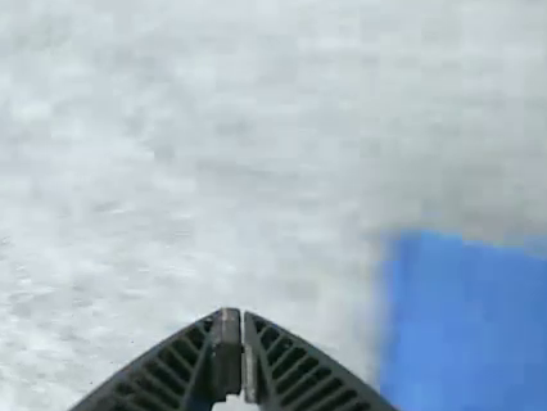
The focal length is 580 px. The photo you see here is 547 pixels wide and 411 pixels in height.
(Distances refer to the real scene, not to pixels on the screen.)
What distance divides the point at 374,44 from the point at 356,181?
0.044 m

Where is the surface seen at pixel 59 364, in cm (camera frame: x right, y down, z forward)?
(-7.6, 5.6, 20.6)

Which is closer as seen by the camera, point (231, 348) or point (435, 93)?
point (231, 348)

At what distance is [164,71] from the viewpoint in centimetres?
18.4

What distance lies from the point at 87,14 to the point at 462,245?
142mm

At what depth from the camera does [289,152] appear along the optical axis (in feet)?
0.626

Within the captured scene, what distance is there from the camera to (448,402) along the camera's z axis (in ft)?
0.692

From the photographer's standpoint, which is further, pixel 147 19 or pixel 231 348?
pixel 147 19

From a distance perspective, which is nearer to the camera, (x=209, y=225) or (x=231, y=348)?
(x=231, y=348)

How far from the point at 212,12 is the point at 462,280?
0.121 meters

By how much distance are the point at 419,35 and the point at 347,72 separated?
2.5 centimetres

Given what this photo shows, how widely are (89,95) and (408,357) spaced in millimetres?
141

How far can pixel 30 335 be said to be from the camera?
203 millimetres

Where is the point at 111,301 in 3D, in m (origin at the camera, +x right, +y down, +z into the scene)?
(-0.056, 0.033, 0.201)

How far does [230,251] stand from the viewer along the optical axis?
0.198 m

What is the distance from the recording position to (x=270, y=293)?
0.202 m

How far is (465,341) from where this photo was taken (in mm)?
206

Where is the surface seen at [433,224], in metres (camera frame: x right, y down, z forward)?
(0.054, 0.006, 0.198)

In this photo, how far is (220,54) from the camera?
0.602 feet

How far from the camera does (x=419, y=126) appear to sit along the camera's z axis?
7.49 inches

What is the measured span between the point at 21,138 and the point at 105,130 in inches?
1.08
